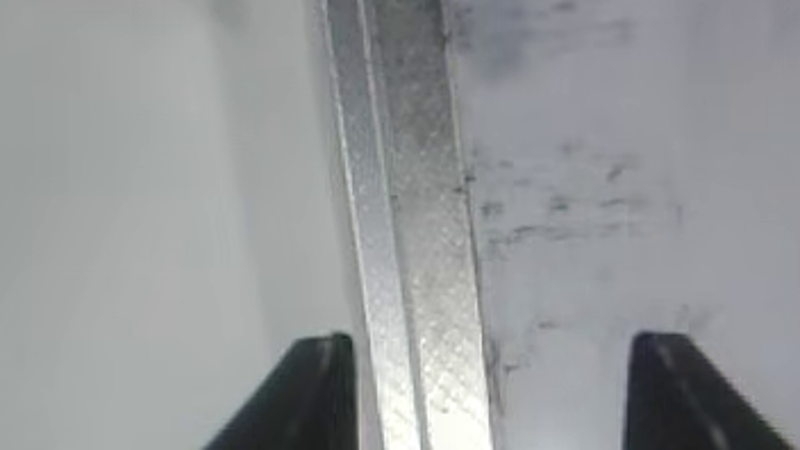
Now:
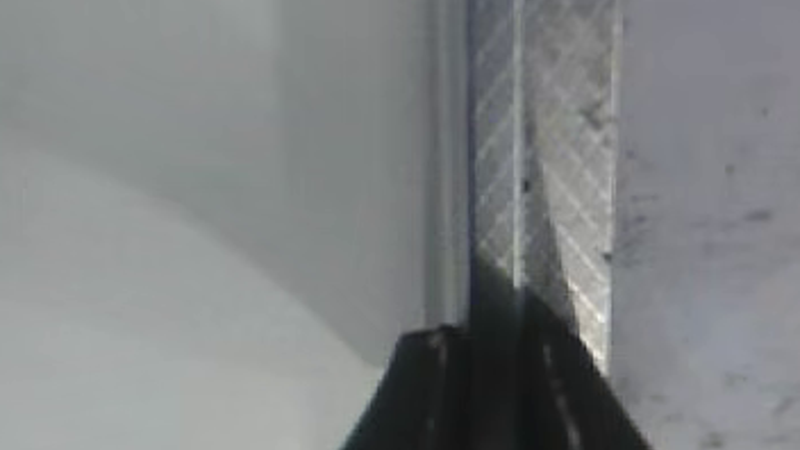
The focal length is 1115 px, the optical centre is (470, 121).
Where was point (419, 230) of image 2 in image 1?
[310, 36]
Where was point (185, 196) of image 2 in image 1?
[128, 8]
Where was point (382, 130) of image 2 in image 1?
out of view
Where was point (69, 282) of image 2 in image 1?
[48, 78]
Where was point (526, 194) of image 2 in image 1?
out of view
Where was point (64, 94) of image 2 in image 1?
out of view
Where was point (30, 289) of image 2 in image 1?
[20, 83]
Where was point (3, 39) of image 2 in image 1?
out of view
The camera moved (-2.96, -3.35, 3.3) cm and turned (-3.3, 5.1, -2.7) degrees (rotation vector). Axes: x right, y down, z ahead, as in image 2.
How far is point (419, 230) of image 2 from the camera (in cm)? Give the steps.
In image 1: (310, 36)
Lens distortion: small
Corrected for the turn = (310, 36) rotated by (3.3, -5.1, 2.7) degrees = (212, -41)
Parallax in y = -41 - 230 = -271 px
Pixels from centre = -41 - 121 = -162 px
Depth = (focal length * move down - pixels from centre * move ahead) / parallax = (1115 * (-3.35) - (-162) * 3.3) / (-271) = (-3735.25 - (-534.6)) / (-271) = -3200.65 / (-271) = 11.8 cm
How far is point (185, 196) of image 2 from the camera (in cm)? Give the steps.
In image 1: (128, 8)
Lens distortion: small
Corrected for the turn = (128, 8) rotated by (3.3, -5.1, 2.7) degrees = (20, -81)
Parallax in y = -81 - 196 = -277 px
Pixels from centre = -81 - 121 = -202 px
Depth = (focal length * move down - pixels from centre * move ahead) / parallax = (1115 * (-3.35) - (-202) * 3.3) / (-277) = (-3735.25 - (-666.6)) / (-277) = -3068.65 / (-277) = 11.1 cm
